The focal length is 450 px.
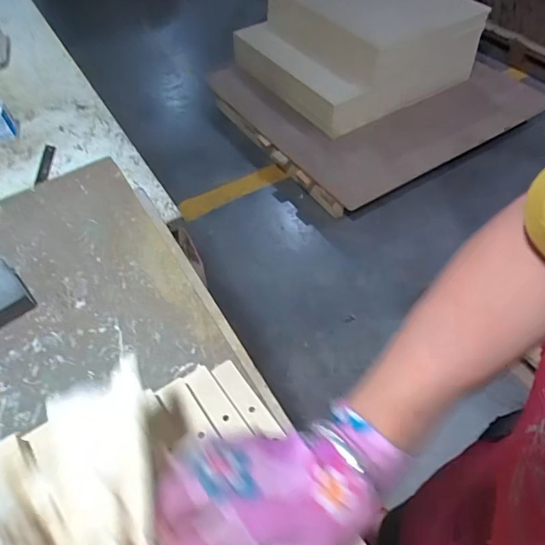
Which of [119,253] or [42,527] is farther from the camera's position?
[119,253]

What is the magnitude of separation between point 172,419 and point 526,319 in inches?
10.13

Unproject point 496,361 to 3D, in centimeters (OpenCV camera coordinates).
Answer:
(14.6, 5.8, 29.3)

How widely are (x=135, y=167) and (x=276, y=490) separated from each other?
522 mm

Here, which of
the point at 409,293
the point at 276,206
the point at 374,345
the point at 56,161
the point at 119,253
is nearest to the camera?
the point at 119,253

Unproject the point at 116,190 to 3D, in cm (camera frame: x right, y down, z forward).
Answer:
(-20.4, -10.8, 59.0)

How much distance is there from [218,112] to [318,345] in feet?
5.11

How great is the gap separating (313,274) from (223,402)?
1475mm

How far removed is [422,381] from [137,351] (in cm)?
27.3

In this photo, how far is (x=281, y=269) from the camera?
1.84 metres

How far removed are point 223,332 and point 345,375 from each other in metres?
1.07

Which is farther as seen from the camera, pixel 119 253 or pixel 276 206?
pixel 276 206

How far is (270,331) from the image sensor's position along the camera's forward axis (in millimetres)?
1754

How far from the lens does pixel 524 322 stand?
0.29 meters

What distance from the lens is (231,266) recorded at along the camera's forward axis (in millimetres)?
1834

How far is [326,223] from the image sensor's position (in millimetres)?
1845

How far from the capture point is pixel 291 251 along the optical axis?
6.067 ft

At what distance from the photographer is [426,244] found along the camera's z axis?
1.93 meters

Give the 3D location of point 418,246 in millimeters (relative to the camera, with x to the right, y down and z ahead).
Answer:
(613, -110, 1887)

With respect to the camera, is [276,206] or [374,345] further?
[276,206]

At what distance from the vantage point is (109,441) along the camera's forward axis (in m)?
0.24

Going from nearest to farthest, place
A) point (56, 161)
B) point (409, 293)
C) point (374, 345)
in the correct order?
point (56, 161)
point (374, 345)
point (409, 293)

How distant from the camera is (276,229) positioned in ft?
6.21
